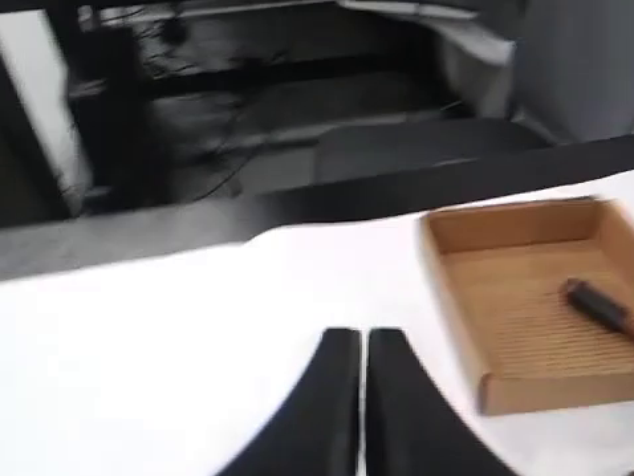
**Question:** How much further from the lens than the cardboard box at x=594, y=385 is the surface at x=265, y=194 in centimeters? Number only.
**Answer:** 20.0

**Question:** Please compare the surface at x=613, y=59 and the surface at x=313, y=272 and say which is nearer to the camera.
**Answer:** surface at x=313, y=272

**Question:** Report the point-to-point distance between the surface at x=265, y=194 and the cardboard box at x=594, y=385. Measure in centimeters. Number only.
**Answer:** 31.5

**Question:** As seen in the photo, which lies farther from the camera: the surface at x=478, y=179 or the surface at x=104, y=161?
**Answer:** surface at x=104, y=161

**Question:** how far is it the surface at x=478, y=179 to the surface at x=104, y=161
Measure in centimeters. Number only.
**Answer:** 117.1

**Question:** Estimate depth: the surface at x=167, y=451. Measure in centimeters. Number only.
**Answer:** 39.3

